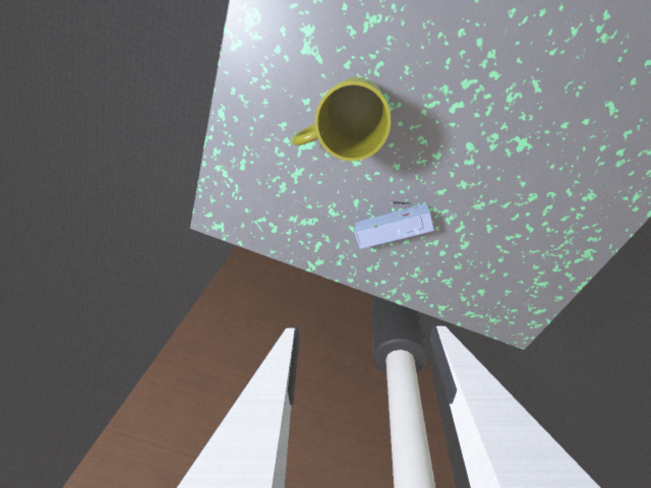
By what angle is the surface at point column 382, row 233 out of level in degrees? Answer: 0
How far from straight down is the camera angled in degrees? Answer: 29
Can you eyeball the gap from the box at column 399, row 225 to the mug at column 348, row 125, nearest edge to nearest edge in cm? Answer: 10.6
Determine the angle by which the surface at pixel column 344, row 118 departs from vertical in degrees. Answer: 90
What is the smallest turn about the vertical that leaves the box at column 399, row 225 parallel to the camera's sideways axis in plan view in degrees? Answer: 19
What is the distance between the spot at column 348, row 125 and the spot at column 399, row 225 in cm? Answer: 14.0
